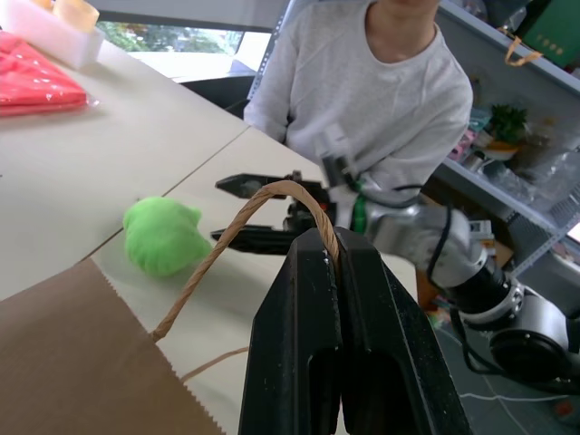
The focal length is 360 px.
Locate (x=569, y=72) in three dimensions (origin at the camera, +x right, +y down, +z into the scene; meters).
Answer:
(1.005, -0.521, 1.265)

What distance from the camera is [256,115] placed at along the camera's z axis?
33.30 inches

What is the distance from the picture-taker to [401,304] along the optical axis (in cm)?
6.8

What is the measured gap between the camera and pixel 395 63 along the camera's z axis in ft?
2.303

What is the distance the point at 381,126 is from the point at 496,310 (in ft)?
1.644

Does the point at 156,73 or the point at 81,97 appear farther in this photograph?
the point at 156,73

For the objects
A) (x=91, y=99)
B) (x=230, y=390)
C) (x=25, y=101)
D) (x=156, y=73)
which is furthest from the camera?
(x=156, y=73)

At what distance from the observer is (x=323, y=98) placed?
79.7cm

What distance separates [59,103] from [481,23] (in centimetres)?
136.7

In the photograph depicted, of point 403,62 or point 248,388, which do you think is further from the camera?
point 403,62

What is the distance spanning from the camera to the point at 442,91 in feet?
2.323

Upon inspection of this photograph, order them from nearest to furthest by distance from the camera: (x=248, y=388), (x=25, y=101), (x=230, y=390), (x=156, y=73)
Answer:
(x=248, y=388) → (x=230, y=390) → (x=25, y=101) → (x=156, y=73)

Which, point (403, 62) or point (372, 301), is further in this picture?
point (403, 62)

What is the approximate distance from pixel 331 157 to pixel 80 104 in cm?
36.9

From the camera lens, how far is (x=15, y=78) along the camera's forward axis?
0.436 m

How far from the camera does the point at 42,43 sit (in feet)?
1.672

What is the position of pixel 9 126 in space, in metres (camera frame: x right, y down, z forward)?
(-0.326, -0.106, 0.410)

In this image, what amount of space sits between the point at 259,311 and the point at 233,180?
1.104ft

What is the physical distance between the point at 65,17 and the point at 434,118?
0.667m

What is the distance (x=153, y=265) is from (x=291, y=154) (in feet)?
1.474

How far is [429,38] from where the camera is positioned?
69.5cm

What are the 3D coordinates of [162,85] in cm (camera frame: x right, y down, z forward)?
(-23.8, -24.8, 66.4)

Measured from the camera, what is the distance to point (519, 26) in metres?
1.264
